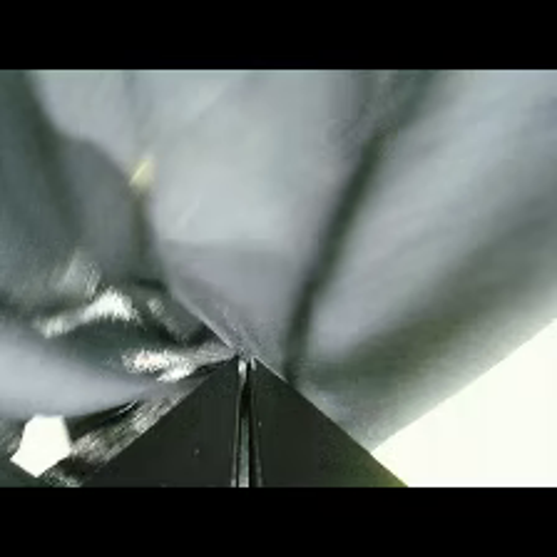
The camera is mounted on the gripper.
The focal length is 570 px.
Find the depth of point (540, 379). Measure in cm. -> approx. 17.9 centimetres
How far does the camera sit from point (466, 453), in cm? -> approx. 19.6 centimetres
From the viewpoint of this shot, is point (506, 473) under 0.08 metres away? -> no
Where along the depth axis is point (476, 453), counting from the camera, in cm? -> approx. 19.5 centimetres
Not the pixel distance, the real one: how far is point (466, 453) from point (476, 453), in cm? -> approx. 0.3 centimetres
